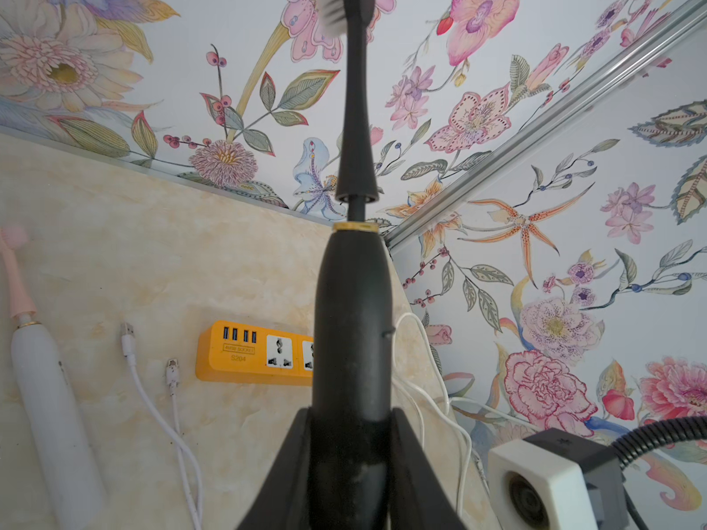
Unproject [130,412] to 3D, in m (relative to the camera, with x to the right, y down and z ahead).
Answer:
(-0.185, 0.115, 0.249)

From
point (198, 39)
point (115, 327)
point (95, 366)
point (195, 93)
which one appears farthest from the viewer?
point (195, 93)

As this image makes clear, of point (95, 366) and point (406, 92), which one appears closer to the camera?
point (95, 366)

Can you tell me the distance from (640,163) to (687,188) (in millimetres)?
72

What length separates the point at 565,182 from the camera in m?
0.578

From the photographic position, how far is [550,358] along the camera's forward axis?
56.7 cm

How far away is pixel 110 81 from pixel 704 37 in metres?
0.846

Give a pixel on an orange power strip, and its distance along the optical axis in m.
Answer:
[254,353], 0.319 m

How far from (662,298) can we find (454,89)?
1.497ft

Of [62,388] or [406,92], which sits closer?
[62,388]

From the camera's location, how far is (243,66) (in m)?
0.327

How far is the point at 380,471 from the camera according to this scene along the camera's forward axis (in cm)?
6.9

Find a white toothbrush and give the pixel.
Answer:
(51, 404)

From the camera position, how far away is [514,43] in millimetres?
425

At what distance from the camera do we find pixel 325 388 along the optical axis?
0.230ft

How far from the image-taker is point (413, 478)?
0.059 meters

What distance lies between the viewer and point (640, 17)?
46.5 cm

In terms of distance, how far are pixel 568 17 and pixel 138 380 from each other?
67.1cm

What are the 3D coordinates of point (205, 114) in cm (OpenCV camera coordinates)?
(-18.0, -17.2, 35.7)
